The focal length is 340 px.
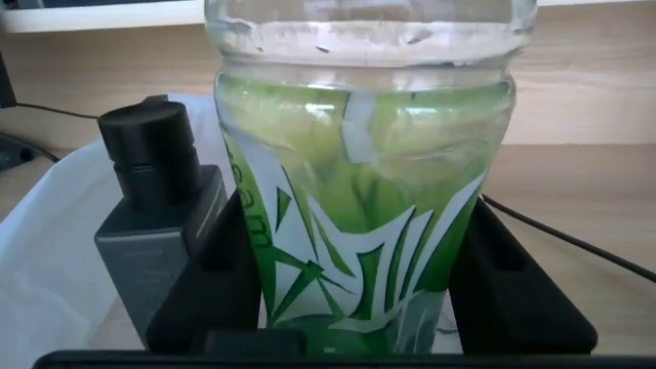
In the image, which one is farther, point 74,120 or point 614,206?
point 74,120

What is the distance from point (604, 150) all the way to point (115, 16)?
52.5 centimetres

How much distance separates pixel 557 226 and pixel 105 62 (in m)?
0.494

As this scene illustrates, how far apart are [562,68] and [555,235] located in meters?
0.206

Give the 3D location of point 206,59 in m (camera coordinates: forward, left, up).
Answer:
(0.382, 0.138, 0.142)

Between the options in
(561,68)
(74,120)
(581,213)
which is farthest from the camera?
(74,120)

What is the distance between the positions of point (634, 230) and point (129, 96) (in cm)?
52.0

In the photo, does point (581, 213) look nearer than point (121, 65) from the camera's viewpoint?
Yes

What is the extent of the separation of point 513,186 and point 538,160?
7.3cm

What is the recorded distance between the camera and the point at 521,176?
0.328 meters

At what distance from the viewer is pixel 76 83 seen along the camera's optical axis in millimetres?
412

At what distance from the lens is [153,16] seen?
12.36 inches

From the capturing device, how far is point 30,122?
444mm

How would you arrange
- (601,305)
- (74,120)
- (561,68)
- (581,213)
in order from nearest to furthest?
(601,305), (581,213), (561,68), (74,120)

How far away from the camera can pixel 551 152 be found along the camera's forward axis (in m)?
0.371

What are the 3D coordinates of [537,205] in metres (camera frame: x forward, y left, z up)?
(0.283, -0.178, -0.018)

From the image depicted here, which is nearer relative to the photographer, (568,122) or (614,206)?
(614,206)

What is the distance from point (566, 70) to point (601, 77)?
3.8cm

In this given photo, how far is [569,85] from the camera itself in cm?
36.1

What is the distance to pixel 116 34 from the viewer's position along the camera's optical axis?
37.8 centimetres

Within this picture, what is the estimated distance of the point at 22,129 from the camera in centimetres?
44.9

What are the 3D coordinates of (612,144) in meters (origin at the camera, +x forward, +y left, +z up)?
(0.386, -0.329, 0.046)

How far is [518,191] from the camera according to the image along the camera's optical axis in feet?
0.999
